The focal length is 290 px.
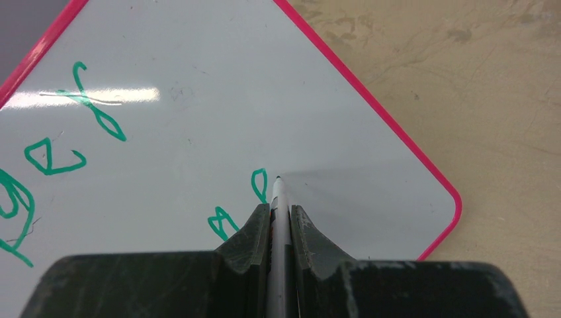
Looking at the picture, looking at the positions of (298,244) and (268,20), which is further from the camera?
(268,20)

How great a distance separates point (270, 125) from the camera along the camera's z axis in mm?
187

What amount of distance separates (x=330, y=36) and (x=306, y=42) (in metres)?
0.202

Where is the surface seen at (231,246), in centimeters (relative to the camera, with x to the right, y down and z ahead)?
(-1.7, 2.6, 8.8)

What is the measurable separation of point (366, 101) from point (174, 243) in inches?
6.36

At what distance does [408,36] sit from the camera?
0.318 metres

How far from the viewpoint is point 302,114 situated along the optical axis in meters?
0.190

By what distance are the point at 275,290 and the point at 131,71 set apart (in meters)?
0.147

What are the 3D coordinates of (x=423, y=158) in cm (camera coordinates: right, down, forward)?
(10.5, -0.3, 21.8)

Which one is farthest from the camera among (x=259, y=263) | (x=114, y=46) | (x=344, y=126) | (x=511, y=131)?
(x=511, y=131)

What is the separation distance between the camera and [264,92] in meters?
0.181

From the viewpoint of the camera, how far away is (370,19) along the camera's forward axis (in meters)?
0.342

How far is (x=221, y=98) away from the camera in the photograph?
0.581 ft

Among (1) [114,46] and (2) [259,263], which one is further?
(1) [114,46]

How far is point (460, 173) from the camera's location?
0.868 ft

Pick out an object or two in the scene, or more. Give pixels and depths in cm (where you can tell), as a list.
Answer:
- white marker [280,202]
- board [198,99]: 17.5 cm

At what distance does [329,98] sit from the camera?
191 mm

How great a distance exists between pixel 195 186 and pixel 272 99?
7.5 cm
